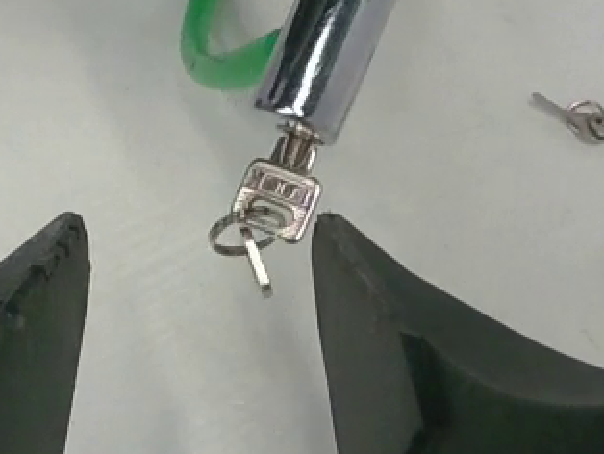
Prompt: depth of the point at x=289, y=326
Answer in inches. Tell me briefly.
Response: Its depth is about 11.4in.

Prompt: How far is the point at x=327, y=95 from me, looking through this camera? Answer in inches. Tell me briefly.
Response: 6.3in, roughly.

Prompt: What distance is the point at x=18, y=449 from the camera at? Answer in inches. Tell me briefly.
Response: Around 3.7in.

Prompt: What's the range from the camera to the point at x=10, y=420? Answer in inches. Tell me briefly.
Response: The depth is 3.5in.

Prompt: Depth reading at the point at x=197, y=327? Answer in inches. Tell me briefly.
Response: That's 11.3in.

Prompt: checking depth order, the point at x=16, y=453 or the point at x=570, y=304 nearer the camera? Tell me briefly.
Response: The point at x=16, y=453 is closer.

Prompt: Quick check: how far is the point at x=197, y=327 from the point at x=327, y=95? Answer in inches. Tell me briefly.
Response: Somewhere around 5.9in.

